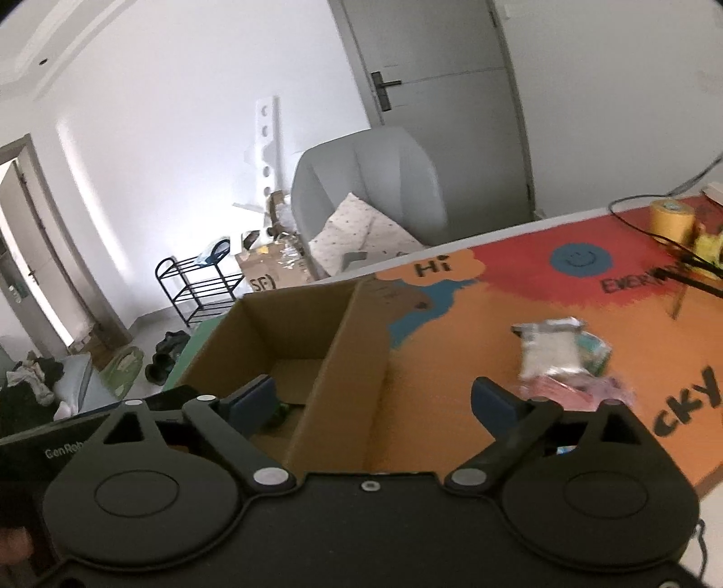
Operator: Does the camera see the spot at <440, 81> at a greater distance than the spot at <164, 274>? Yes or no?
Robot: no
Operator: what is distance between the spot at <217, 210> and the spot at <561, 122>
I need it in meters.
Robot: 1.99 m
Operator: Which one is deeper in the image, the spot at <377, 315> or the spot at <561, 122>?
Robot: the spot at <561, 122>
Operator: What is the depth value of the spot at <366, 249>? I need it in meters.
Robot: 1.03 m
